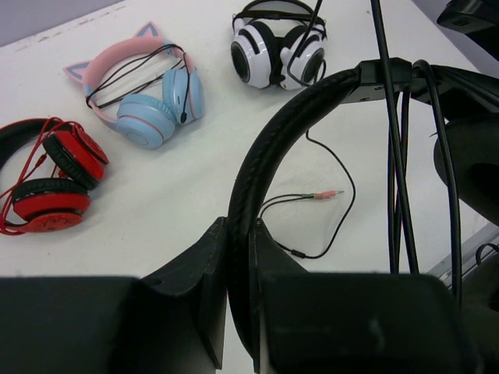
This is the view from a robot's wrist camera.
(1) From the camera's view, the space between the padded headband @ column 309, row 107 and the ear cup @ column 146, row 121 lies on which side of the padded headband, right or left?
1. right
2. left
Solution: 2. left
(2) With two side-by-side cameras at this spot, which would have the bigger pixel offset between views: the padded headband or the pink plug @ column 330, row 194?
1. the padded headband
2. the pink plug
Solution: 1. the padded headband
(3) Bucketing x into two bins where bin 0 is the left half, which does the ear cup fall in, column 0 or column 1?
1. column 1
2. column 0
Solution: 2. column 0
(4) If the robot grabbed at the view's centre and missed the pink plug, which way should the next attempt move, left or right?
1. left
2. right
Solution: 2. right
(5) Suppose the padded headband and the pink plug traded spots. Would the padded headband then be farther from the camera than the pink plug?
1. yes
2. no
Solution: 1. yes
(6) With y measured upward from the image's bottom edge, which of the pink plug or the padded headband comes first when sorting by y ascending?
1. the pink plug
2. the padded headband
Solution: 1. the pink plug
